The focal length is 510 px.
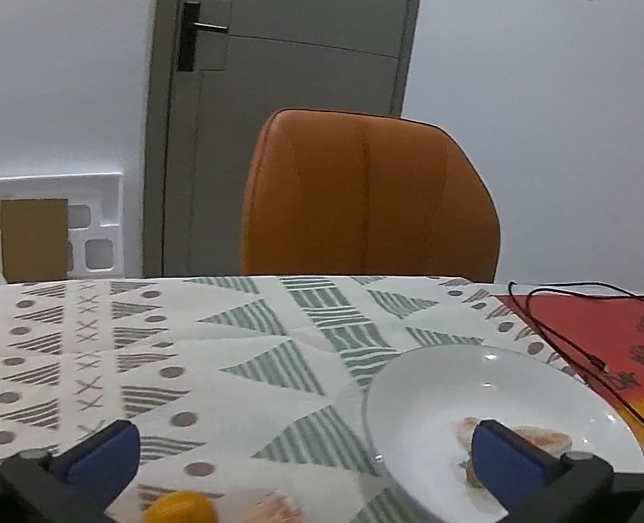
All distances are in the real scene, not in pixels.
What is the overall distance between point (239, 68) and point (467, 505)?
5.049 ft

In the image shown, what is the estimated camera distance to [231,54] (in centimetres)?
152.6

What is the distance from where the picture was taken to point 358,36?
1.629 meters

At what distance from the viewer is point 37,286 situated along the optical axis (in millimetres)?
453

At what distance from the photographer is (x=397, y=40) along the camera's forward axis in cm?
167.5

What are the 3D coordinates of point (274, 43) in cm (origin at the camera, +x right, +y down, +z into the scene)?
(-15.3, -72.2, 155.4)

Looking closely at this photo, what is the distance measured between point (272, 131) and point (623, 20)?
0.795 m

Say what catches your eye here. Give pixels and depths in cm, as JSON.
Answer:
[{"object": "orange chair", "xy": [369, 191], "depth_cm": 84.3}]

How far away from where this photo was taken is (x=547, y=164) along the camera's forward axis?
112.6cm

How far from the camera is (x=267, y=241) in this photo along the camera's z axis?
69.2cm

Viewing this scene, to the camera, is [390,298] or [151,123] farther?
[151,123]

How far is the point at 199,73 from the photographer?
59.86 inches

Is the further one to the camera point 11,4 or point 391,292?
point 11,4

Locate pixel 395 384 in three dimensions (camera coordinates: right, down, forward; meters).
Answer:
(0.052, 0.085, 0.343)

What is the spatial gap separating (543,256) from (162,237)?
1213 millimetres

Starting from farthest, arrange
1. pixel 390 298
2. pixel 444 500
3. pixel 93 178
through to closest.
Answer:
pixel 93 178 > pixel 390 298 > pixel 444 500

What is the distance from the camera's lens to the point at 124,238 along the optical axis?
162.7 centimetres

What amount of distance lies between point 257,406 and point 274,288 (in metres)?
0.194
